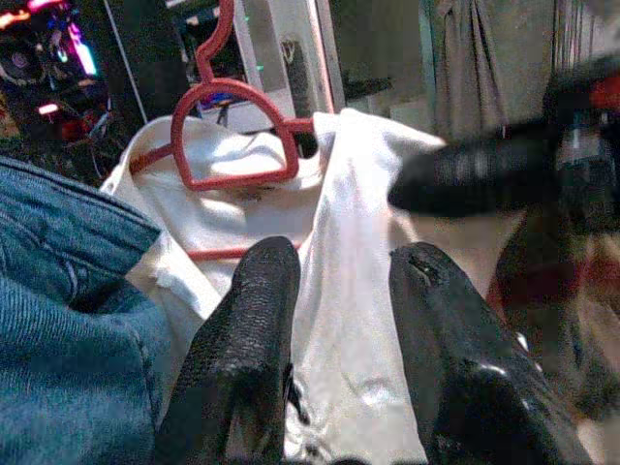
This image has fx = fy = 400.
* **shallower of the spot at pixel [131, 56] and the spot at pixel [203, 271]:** The spot at pixel [203, 271].
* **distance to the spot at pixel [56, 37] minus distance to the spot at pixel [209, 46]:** 72.0cm.
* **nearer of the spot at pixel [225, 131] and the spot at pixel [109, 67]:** The spot at pixel [225, 131].
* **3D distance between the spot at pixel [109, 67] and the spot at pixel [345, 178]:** 83.8cm.
